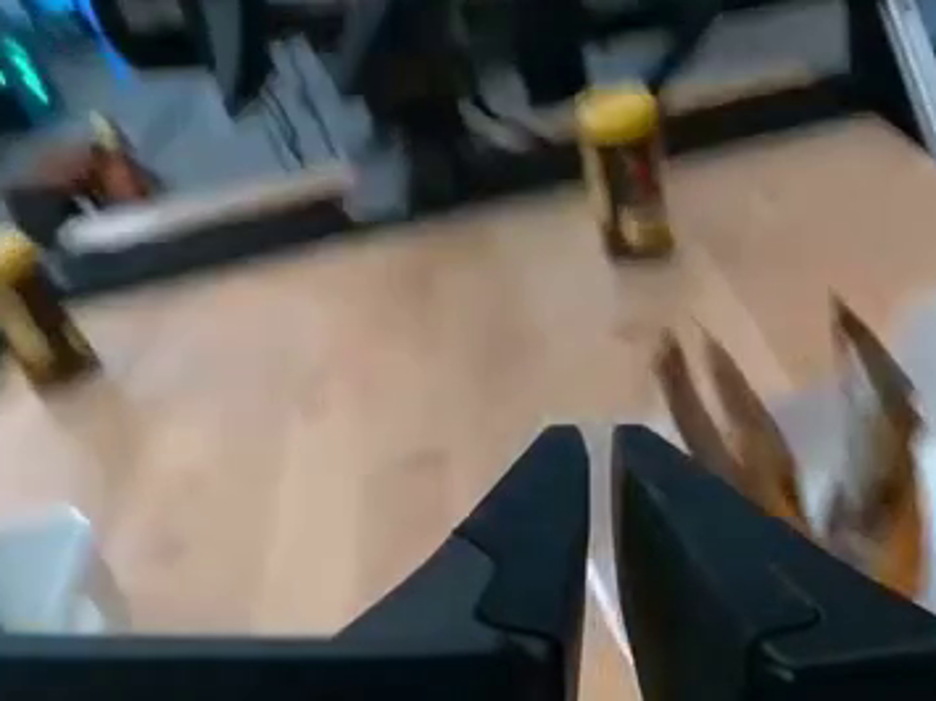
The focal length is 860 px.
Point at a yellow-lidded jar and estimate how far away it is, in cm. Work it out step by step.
Position in the image: (613, 109)
Edges: (614, 89), (637, 256)
Apparent size = sqrt((637 - 614)^2 + (256 - 89)^2) = 169 px
Actual size ≈ 11.0 cm
Distance from the camera = focal length * actual size / apparent size = 860 * 11.0 / 169 = 56.0 cm
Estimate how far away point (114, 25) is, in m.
0.36
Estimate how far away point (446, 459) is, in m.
0.46
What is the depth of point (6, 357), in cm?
65.9
